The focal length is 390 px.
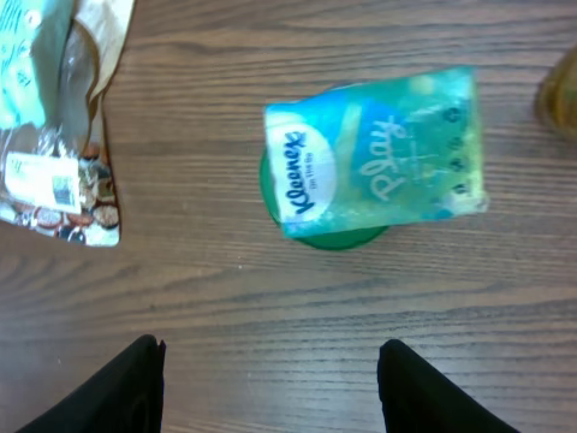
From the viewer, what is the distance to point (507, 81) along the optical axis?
0.222 metres

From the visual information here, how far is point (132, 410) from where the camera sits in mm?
73

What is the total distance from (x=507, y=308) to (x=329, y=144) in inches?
7.00

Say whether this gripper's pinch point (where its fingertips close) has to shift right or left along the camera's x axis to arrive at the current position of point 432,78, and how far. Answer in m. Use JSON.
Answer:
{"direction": "right", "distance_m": 0.050}

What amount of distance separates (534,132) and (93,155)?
282mm

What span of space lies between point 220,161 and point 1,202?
16.8cm

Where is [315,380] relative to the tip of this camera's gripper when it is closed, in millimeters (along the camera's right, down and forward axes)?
(21, 83, 184)

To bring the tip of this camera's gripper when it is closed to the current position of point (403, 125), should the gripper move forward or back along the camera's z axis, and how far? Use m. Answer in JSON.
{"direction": "forward", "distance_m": 0.038}

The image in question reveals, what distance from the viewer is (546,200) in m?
0.226

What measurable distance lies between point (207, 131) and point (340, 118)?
154 millimetres

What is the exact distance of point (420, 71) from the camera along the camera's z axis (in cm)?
23.2

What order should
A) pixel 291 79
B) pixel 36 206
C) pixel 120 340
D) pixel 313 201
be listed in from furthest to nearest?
1. pixel 120 340
2. pixel 36 206
3. pixel 291 79
4. pixel 313 201

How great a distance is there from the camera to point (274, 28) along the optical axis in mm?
247

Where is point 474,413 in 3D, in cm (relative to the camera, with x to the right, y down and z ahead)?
(2.9, 3.1, 6.2)

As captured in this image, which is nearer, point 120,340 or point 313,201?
point 313,201

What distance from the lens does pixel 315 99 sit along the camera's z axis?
0.459ft

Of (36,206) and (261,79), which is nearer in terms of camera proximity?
(261,79)

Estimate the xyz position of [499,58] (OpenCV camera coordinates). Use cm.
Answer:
(11.9, -9.0, 22.1)

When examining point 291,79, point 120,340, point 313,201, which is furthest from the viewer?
point 120,340

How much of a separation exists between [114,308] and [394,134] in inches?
10.69

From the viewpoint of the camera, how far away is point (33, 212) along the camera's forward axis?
28.1cm

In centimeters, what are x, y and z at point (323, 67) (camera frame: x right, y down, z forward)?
(2.2, -9.3, 24.4)

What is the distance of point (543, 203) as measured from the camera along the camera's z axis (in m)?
0.227

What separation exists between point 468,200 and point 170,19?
23.1cm

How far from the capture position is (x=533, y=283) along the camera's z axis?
0.771 ft

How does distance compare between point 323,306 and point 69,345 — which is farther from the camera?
point 69,345

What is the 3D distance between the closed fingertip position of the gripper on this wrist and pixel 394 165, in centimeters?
7.6
